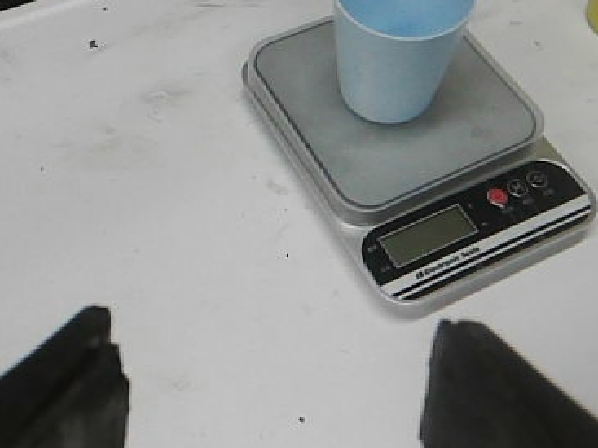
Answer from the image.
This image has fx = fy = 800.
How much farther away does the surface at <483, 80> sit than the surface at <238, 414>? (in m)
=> 0.079 m
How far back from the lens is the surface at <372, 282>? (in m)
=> 0.433 m
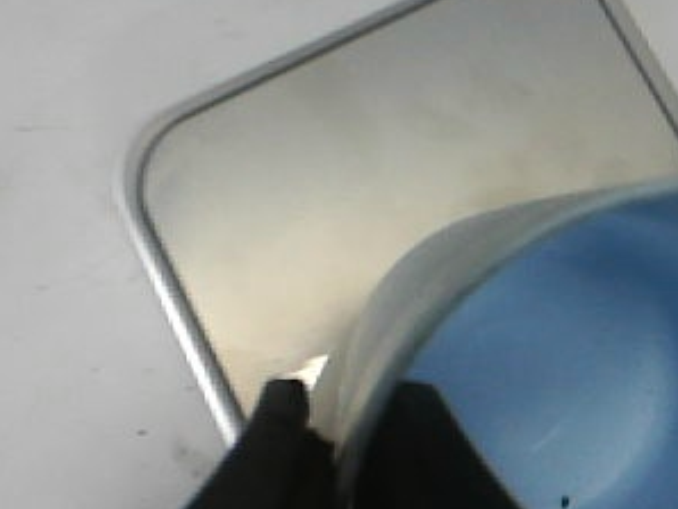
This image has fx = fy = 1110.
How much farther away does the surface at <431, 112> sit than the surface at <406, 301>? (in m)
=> 0.062 m
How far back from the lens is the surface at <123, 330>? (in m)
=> 0.312 m
